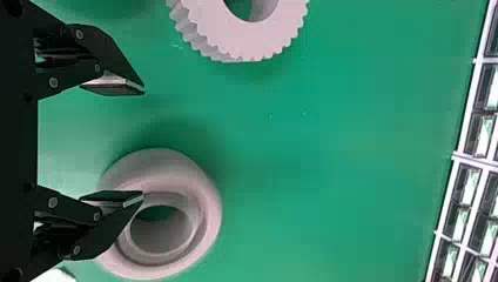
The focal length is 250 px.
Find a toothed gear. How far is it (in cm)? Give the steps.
Location: (233, 40)
Edge pixels: (179, 31), (297, 31)
Apparent size = 297 - 179 = 118 px
Real size ≈ 9.5 cm
Depth = focal length * real size / apparent size = 250 * 9.5 / 118 = 20.1 cm
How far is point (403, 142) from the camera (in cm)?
38.5
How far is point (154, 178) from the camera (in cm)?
20.0
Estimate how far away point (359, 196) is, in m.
0.37
